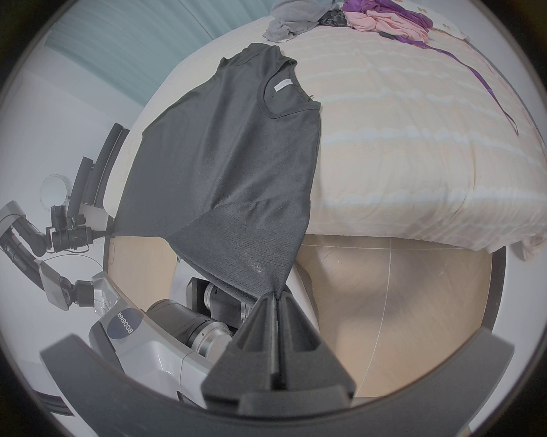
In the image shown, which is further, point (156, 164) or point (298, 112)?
point (156, 164)

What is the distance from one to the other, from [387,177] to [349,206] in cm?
5.3

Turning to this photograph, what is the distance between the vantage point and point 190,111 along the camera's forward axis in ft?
0.975

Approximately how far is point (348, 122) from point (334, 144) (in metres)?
0.039

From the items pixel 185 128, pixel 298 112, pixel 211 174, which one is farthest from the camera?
pixel 185 128

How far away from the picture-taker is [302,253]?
55.0 cm

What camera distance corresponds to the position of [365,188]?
140 mm

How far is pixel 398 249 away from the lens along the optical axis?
0.422 meters

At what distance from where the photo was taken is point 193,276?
410 mm

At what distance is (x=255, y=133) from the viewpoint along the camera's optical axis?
18.3cm

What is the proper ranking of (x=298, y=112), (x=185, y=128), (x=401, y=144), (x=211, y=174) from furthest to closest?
(x=185, y=128), (x=211, y=174), (x=298, y=112), (x=401, y=144)

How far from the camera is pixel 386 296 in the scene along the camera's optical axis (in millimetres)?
398

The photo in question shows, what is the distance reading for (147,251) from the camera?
0.981 meters

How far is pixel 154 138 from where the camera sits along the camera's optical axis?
1.130ft

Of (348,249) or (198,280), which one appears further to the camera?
(348,249)

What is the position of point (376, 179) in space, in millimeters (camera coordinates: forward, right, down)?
(132, 108, -41)

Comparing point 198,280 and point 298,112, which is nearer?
point 298,112

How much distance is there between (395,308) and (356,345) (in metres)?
0.192

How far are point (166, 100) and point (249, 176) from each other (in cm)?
69.8

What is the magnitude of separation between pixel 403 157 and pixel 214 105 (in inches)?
12.83

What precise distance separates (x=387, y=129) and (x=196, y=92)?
1.543ft

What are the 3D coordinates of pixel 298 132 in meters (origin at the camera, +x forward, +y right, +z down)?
(0.166, 0.032, -0.107)

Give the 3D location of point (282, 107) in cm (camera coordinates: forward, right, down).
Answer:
(18.4, 1.3, -16.2)
